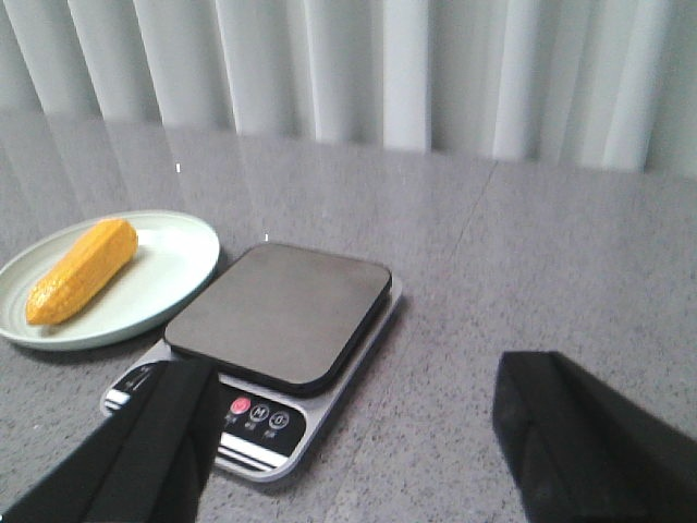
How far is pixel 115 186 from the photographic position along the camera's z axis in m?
0.697

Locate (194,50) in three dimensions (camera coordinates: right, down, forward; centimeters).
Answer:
(-23.1, -30.4, 82.9)

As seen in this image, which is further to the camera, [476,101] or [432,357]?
[476,101]

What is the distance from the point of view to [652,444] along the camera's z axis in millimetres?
78

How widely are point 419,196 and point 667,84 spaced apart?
0.976ft

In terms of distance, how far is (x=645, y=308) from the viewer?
43.3cm

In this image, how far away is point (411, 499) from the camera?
30.7 cm

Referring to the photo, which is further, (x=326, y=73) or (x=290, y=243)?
(x=326, y=73)

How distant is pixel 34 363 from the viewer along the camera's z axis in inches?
16.65

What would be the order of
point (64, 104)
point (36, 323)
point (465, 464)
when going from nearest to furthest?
1. point (465, 464)
2. point (36, 323)
3. point (64, 104)

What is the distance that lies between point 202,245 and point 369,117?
0.364m

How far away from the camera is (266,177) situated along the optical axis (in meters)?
0.694

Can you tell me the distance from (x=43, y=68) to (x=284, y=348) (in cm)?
86.4

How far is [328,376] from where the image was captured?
0.347m

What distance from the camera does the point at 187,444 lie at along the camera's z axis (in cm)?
8.6

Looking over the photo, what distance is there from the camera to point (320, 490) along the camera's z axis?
31.4cm

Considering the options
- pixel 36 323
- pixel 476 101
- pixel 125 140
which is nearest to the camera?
pixel 36 323

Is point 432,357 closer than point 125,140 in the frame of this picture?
Yes

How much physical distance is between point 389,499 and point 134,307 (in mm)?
275

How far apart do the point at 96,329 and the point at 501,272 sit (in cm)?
35.0

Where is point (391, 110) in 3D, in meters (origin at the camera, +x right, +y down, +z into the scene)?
(0.064, -0.190, 0.738)

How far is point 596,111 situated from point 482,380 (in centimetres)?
42.0

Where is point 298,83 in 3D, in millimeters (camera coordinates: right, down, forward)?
(-68, -245, 797)
